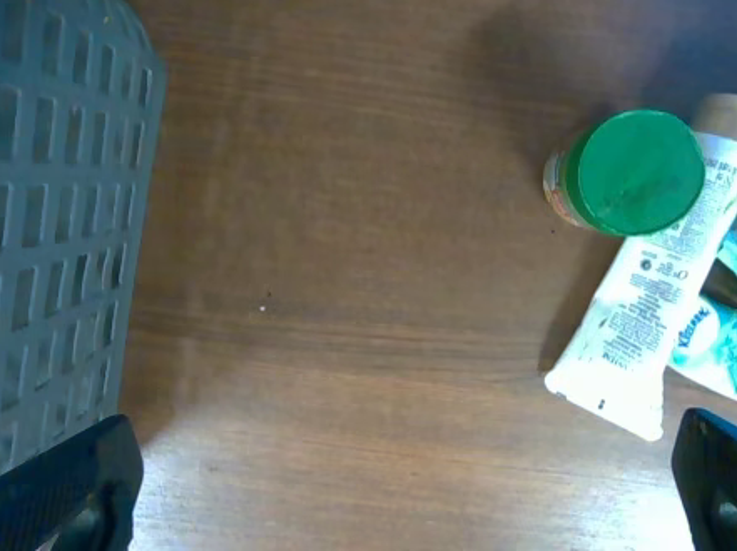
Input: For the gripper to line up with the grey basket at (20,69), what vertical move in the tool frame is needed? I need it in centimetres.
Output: Up: 4.5 centimetres.
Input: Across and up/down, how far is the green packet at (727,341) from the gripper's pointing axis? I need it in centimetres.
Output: Right: 19.7 centimetres / down: 12.6 centimetres.
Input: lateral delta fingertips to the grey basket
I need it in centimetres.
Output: Left: 14.7 centimetres.
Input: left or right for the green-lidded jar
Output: Right.
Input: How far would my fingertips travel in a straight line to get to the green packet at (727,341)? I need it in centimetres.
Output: 31.3 centimetres.
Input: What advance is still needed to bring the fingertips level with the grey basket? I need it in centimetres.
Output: 14.1 centimetres.
